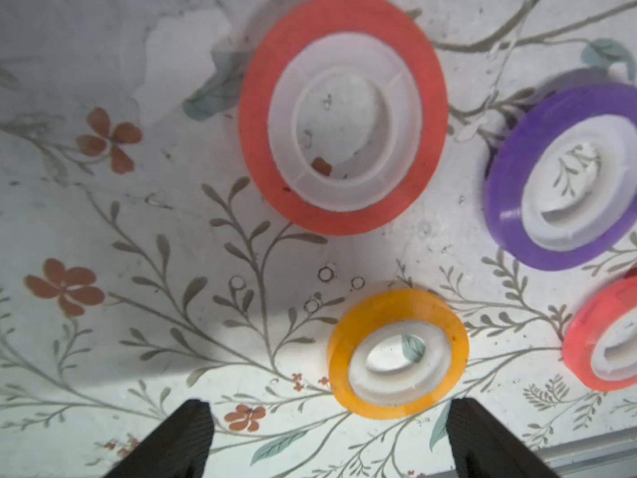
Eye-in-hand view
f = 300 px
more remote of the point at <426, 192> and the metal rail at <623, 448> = metal rail at <623, 448>
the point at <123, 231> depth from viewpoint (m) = 0.091
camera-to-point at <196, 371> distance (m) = 0.112
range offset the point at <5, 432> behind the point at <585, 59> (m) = 0.038
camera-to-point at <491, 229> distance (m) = 0.096
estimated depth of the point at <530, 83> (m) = 0.082
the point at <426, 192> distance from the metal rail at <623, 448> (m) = 0.194
